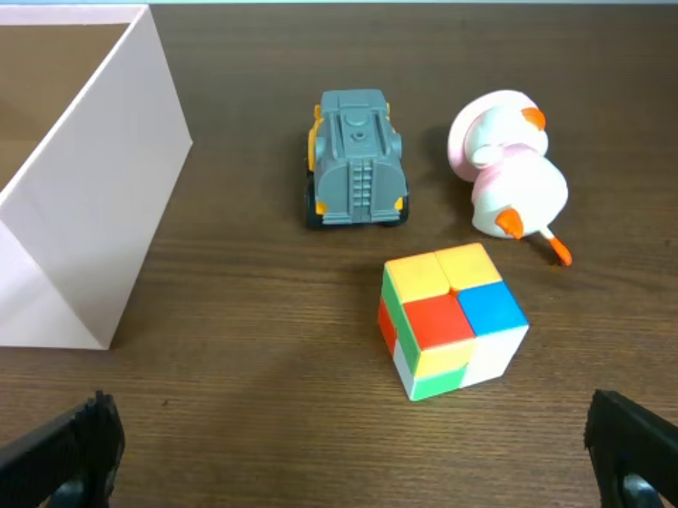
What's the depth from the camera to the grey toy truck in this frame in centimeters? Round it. 24
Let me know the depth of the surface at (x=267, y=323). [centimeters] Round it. 26
